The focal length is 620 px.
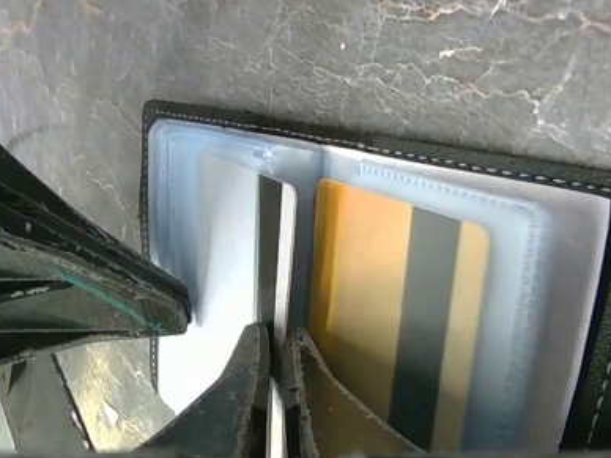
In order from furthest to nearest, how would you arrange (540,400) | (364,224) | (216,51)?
(216,51) > (364,224) > (540,400)

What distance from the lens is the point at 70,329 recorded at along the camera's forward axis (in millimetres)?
180

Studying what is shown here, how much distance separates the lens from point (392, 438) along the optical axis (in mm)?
82

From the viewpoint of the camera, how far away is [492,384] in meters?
0.106

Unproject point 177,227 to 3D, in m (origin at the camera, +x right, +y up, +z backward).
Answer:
(-0.039, 0.000, -0.188)

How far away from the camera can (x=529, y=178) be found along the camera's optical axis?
0.103 meters

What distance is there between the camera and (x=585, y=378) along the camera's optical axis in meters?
0.096

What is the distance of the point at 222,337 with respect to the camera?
0.558ft

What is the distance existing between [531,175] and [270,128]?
7.7 cm

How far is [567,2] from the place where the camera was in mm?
101

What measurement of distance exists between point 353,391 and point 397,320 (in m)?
0.021

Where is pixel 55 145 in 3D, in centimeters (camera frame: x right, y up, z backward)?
(-12.3, 4.1, -30.2)

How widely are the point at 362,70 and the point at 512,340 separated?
2.62 inches

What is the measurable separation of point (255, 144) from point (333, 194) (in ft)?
0.093

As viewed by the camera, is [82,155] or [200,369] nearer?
[200,369]

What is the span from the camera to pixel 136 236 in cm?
23.4

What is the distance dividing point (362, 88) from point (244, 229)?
46 mm

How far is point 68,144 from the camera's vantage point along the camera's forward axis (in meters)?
0.287

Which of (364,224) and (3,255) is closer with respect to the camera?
(364,224)

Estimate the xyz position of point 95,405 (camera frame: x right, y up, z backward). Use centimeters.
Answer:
(-10.0, -8.4, -28.5)

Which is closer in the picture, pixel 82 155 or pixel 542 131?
pixel 542 131

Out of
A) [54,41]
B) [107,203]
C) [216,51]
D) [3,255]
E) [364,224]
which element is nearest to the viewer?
[364,224]

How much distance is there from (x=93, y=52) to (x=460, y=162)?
0.192 m
